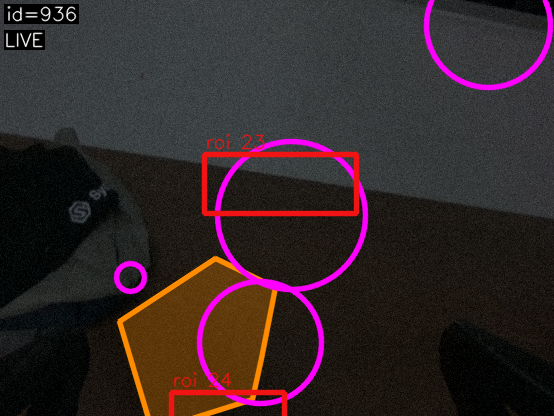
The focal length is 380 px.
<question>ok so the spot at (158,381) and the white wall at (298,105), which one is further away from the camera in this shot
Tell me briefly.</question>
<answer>The white wall at (298,105) is further.</answer>
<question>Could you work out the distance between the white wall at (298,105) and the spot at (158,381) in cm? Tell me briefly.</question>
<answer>About 50.8 cm, straight-line.</answer>
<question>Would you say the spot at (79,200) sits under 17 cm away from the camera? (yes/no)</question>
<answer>no</answer>
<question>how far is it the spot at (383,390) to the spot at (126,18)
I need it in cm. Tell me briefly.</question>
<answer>I get 68.3 cm.</answer>
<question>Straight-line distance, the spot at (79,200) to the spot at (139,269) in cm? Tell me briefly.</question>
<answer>The distance is about 11.3 cm.</answer>
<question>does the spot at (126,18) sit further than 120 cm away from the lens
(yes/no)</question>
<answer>no</answer>
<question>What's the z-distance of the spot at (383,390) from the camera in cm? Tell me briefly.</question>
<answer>Looks like 47.2 cm.</answer>
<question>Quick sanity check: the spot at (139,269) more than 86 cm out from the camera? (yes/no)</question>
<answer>no</answer>
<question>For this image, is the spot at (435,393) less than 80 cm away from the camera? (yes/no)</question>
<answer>yes</answer>
